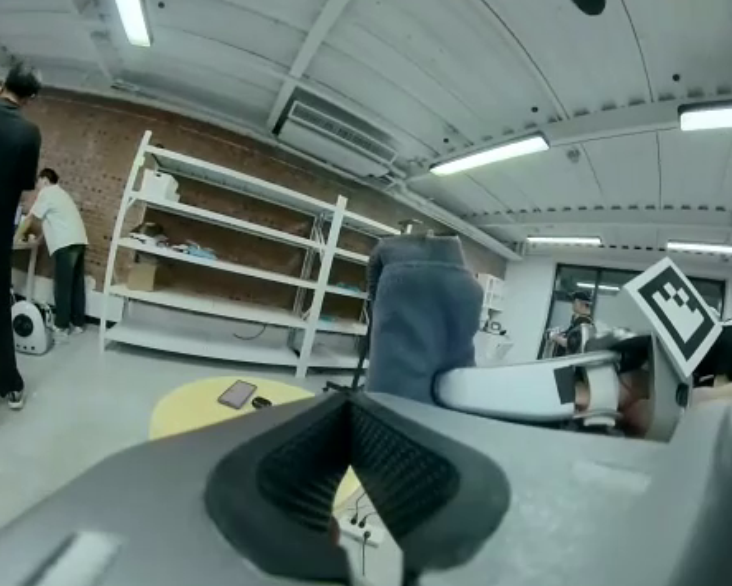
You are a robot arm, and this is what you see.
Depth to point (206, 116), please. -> Depth: 1.95 m.
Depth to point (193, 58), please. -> Depth: 1.41 m.
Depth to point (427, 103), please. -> Depth: 1.80 m.
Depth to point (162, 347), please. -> Depth: 1.77 m.
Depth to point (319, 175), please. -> Depth: 2.84 m.
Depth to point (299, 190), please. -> Depth: 2.75 m.
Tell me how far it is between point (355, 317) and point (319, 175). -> Around 1.91 m, point to point.
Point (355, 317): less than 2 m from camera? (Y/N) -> N
